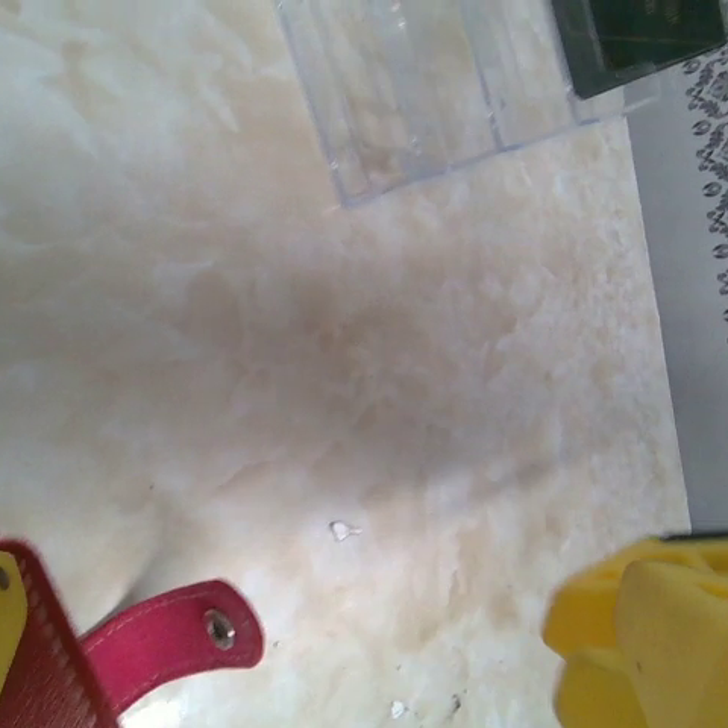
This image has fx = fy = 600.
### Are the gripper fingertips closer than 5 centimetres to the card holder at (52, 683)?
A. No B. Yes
A. No

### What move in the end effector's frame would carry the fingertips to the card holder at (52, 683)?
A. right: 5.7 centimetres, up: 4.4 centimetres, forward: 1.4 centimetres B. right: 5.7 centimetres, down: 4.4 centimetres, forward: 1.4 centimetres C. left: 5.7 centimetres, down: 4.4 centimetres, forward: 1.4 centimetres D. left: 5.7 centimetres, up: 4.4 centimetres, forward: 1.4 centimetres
C. left: 5.7 centimetres, down: 4.4 centimetres, forward: 1.4 centimetres

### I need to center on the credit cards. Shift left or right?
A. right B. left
A. right

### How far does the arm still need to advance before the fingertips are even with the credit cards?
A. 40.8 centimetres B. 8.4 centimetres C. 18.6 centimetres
C. 18.6 centimetres

